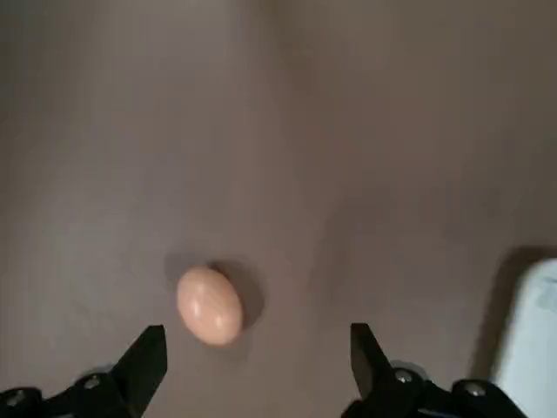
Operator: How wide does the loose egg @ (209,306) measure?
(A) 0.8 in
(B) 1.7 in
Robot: (B) 1.7 in
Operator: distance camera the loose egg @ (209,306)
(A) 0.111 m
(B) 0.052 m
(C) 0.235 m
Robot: (C) 0.235 m
